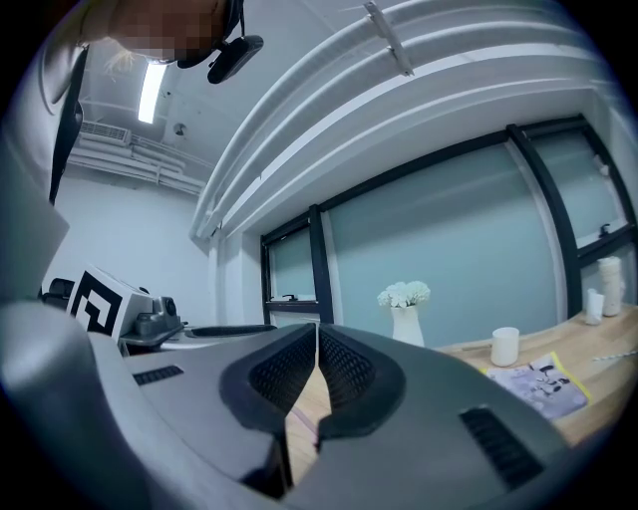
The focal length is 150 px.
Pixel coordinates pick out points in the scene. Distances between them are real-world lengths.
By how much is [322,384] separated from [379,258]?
81.6 cm

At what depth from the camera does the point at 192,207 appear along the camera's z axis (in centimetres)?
202.5

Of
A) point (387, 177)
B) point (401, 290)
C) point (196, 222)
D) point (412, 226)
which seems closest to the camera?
point (401, 290)

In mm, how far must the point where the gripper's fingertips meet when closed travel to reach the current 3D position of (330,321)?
1093

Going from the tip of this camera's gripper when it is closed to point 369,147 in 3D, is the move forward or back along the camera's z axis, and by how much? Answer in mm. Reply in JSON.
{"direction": "forward", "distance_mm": 637}

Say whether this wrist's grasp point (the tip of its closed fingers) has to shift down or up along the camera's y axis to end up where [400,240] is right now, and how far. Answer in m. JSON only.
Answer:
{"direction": "up", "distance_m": 0.130}

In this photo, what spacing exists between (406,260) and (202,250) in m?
2.70

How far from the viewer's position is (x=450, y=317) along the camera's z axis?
2.155 feet

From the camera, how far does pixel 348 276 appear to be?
1.12 m

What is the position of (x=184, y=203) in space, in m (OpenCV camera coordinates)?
(-2.217, -0.804, 1.919)

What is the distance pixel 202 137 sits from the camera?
1.62m

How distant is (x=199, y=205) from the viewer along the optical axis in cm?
131.8

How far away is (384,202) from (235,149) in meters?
1.10

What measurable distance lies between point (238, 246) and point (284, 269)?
2.161 ft

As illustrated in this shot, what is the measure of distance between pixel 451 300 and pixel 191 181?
319.3 cm

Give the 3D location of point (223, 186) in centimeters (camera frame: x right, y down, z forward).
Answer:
(-168.2, -115.5, 225.5)

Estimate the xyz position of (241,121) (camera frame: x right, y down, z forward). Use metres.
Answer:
(-1.077, -1.820, 1.541)

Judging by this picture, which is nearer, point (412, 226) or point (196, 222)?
point (412, 226)

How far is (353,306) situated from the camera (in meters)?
1.06

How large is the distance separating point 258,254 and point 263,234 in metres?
0.26

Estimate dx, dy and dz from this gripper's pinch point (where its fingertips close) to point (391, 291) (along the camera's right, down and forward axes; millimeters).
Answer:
(189, 46, 248)

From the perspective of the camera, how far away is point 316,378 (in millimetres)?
416

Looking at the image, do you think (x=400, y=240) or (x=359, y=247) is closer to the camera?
(x=400, y=240)

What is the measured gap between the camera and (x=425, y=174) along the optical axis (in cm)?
82.0

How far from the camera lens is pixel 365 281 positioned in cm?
102.9

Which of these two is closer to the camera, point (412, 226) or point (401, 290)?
point (401, 290)

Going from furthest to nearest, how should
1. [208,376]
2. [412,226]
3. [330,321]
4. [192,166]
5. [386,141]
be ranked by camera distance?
[192,166] > [330,321] > [412,226] > [386,141] > [208,376]
